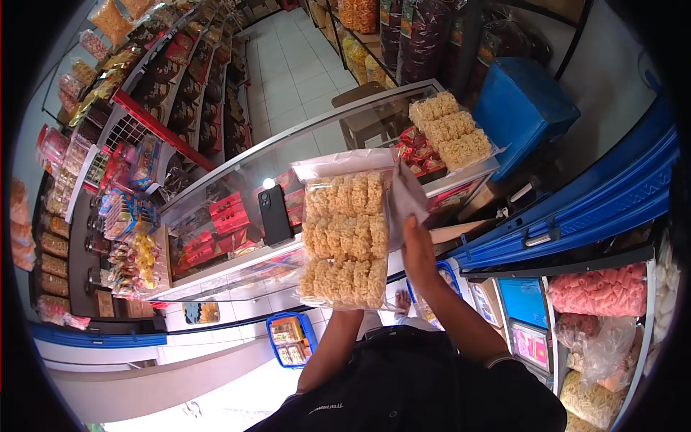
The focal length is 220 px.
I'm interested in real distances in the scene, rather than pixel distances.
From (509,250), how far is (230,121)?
8.295 feet

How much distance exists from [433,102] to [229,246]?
2.360 feet

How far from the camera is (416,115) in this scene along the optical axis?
52.1 cm

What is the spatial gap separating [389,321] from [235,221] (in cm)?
124.0

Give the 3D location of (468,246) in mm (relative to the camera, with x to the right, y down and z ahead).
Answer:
(561, 149, 923)

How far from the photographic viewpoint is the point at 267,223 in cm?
56.9

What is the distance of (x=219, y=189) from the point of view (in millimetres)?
1189

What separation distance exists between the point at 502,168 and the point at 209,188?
1.419m

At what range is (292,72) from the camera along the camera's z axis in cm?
247.6

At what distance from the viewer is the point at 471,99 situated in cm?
73.9

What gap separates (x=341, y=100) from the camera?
34.67 inches

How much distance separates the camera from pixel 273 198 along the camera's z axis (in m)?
0.584

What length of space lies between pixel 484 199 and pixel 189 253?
1.097 meters

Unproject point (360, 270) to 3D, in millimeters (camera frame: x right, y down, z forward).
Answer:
(17, 78, 305)

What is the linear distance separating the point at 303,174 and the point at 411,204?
202 millimetres

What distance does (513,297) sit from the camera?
2.442 feet

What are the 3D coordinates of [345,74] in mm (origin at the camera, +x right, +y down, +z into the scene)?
(-37, -1658, 2239)

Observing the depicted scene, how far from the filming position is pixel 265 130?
2.199 m
